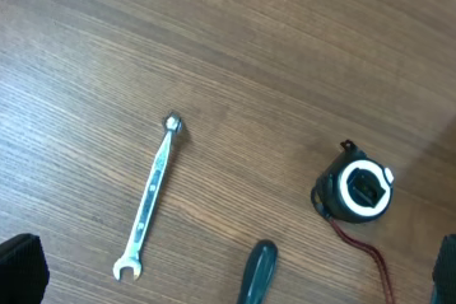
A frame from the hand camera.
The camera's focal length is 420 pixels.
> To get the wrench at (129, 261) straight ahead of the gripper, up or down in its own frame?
down
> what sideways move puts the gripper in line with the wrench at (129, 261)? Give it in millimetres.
left by 84mm
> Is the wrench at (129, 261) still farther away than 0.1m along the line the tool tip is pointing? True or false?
true
